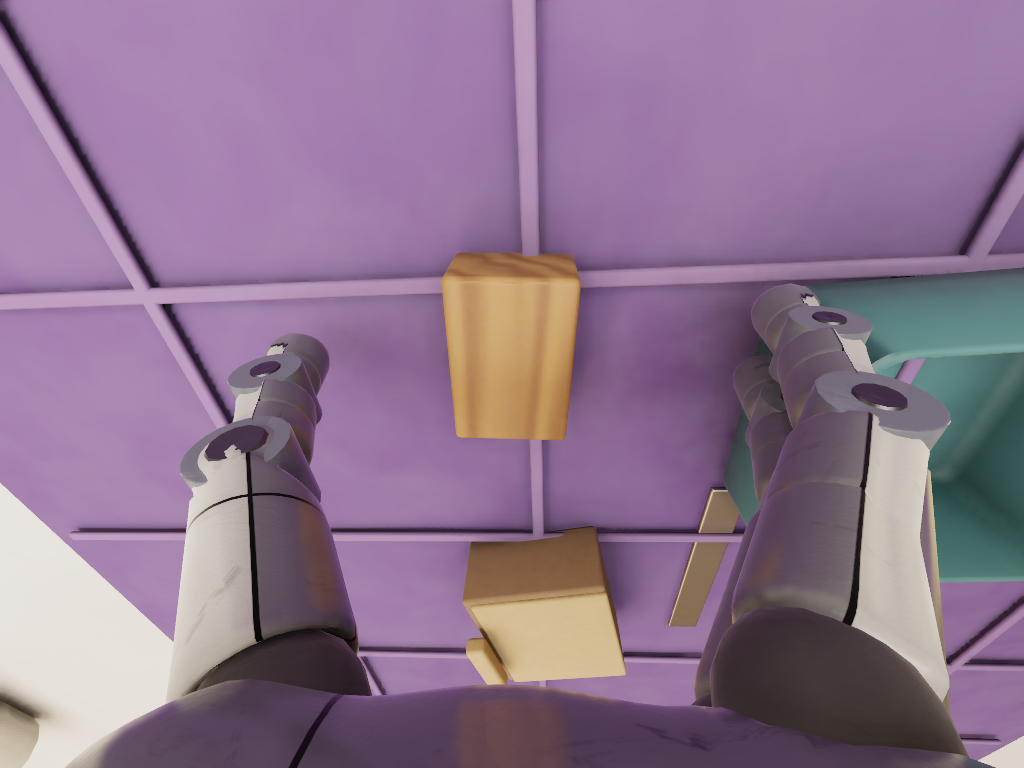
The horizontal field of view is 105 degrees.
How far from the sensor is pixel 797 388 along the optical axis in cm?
7.9

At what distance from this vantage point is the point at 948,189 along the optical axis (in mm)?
119

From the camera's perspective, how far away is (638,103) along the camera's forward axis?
0.110m

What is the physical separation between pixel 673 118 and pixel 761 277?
0.187 ft

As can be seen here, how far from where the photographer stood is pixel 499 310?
0.116 meters

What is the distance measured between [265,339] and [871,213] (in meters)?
0.215

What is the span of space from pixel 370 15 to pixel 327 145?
0.034 m

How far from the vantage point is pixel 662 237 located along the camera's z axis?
12.9 centimetres

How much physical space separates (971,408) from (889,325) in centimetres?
10.1

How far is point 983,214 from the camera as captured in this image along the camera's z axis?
12.2 centimetres

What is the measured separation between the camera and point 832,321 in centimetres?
9.0

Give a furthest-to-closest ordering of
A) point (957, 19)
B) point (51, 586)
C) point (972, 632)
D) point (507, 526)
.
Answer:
1. point (51, 586)
2. point (972, 632)
3. point (507, 526)
4. point (957, 19)

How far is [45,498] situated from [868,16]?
1.300 feet

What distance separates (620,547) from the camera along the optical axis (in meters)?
0.220

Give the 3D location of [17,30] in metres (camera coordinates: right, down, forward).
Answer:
(-0.134, -0.096, 0.107)

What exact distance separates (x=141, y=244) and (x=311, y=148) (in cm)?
7.4

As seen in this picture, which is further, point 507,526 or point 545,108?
point 507,526

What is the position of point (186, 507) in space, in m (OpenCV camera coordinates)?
(-0.178, 0.068, 0.217)

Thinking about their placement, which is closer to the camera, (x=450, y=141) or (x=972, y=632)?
(x=450, y=141)

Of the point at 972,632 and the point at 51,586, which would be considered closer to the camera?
the point at 972,632

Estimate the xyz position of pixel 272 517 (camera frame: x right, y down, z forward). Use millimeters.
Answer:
(-39, 22, 64)

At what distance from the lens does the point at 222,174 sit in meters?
0.125

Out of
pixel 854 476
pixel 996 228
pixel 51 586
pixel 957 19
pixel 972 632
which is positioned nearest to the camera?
pixel 854 476
